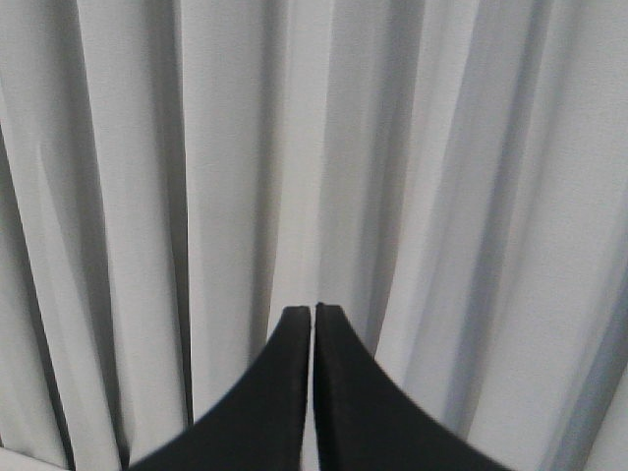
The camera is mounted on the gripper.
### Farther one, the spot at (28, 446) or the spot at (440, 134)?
the spot at (28, 446)

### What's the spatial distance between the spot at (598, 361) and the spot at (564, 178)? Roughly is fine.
20 centimetres

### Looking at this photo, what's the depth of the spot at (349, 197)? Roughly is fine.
49 centimetres

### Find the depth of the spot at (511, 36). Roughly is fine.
41 centimetres

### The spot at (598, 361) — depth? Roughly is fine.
49 centimetres

